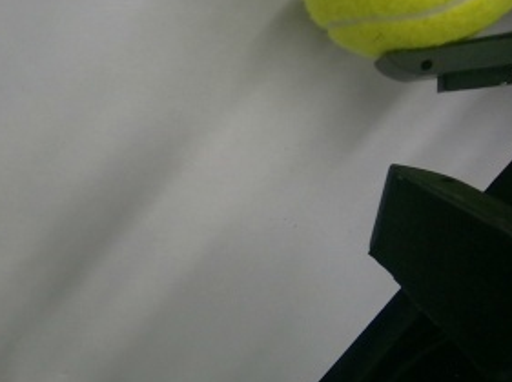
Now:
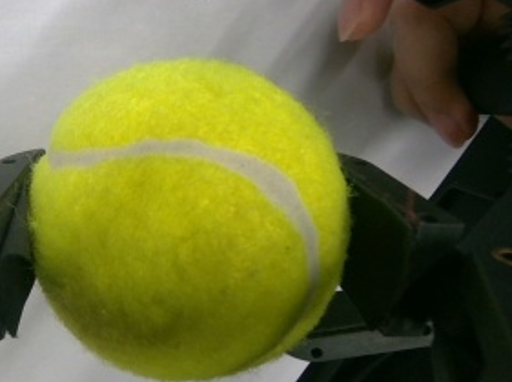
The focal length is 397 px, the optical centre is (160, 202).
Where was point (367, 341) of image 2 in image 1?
on the gripper
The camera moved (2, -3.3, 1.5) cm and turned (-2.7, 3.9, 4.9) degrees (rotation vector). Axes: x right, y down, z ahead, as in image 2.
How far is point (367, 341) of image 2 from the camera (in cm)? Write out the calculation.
Match in image 1: it moves with the camera, so can't triangulate
Estimated depth ≈ 10.4 cm
